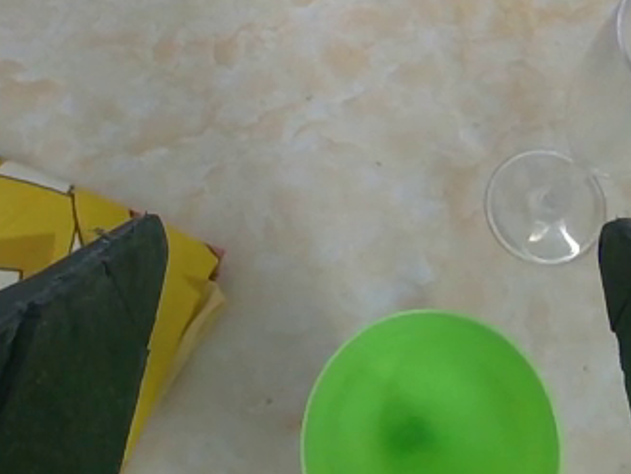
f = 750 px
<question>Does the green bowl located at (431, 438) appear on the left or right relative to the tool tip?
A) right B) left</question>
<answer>A</answer>
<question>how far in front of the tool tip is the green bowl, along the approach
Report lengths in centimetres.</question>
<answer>0.9 cm</answer>
